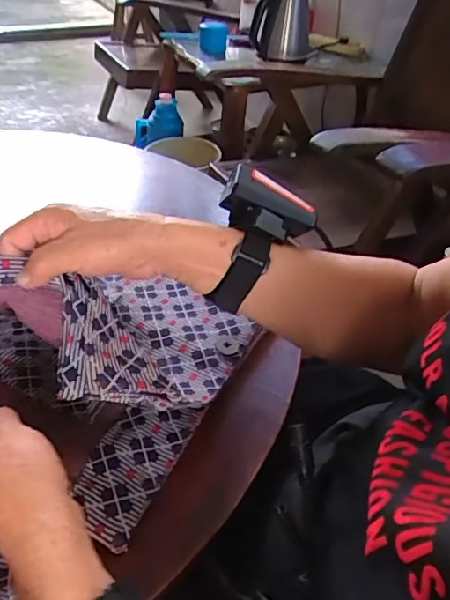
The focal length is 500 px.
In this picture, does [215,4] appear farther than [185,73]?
Yes

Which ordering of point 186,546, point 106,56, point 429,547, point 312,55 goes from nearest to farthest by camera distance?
1. point 429,547
2. point 186,546
3. point 312,55
4. point 106,56

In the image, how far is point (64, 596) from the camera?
21.4 centimetres

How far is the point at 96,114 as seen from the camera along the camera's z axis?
81.01 inches

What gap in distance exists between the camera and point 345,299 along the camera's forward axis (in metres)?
0.373

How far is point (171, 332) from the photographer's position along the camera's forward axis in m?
0.447

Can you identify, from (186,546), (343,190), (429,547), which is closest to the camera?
(429,547)

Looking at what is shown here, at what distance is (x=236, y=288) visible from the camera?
14.55 inches

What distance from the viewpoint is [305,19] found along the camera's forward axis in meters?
1.279

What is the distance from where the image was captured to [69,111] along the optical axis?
2072 millimetres

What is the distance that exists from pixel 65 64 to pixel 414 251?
211.3 cm

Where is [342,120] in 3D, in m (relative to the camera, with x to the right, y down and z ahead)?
(0.354, -0.543, 1.538)

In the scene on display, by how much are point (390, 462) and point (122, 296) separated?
0.946 feet

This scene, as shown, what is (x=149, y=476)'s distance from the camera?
356 millimetres

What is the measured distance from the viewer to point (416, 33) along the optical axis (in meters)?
1.142

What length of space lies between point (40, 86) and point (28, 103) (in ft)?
0.580

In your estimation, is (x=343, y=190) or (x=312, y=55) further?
(x=312, y=55)

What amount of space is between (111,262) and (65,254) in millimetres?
31

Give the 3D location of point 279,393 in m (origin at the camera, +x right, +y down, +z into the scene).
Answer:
(0.048, 0.082, 0.441)

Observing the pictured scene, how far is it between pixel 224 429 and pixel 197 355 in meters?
0.065

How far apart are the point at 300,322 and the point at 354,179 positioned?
899 mm

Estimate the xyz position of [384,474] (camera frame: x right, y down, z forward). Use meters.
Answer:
(0.078, 0.086, 0.250)

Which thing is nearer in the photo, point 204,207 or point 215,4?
point 204,207
